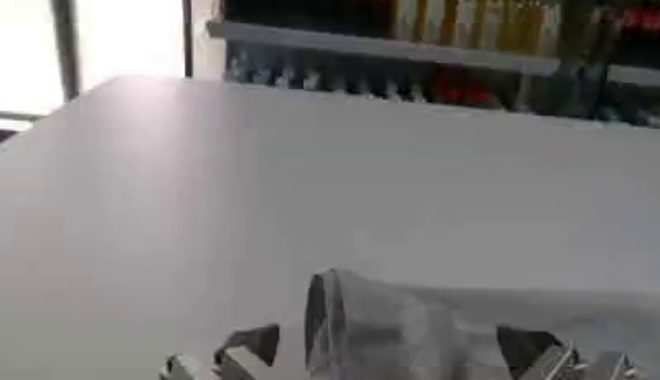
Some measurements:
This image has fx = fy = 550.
### So how far away from us is the spot at pixel (7, 71) in this picture, in m?
2.10 metres

### So how far away from us is the spot at pixel (91, 180) in this picture, in m?
0.42 metres

### So how far away from us is the spot at pixel (370, 35) in this picture, in m?
1.35 metres

### So how far away from us is the spot at pixel (400, 70) in this picture, in m?
1.59 metres

